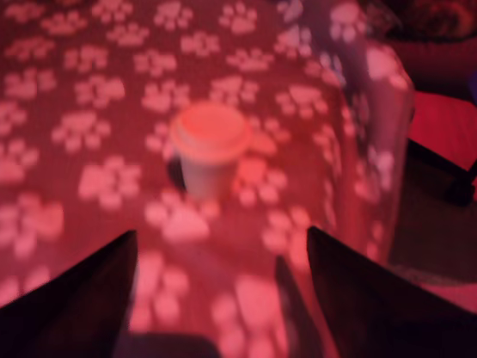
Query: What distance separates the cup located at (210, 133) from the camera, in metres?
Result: approximately 0.165 m
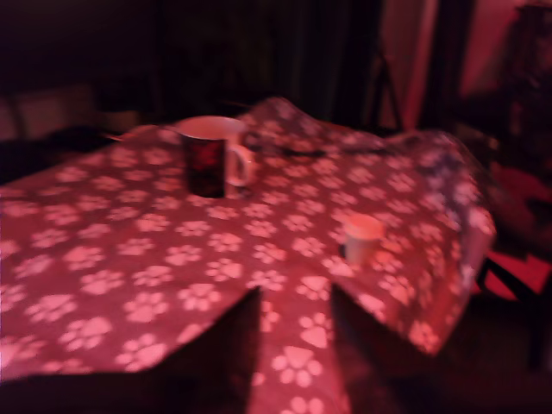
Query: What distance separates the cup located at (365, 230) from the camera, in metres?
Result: approximately 0.347 m
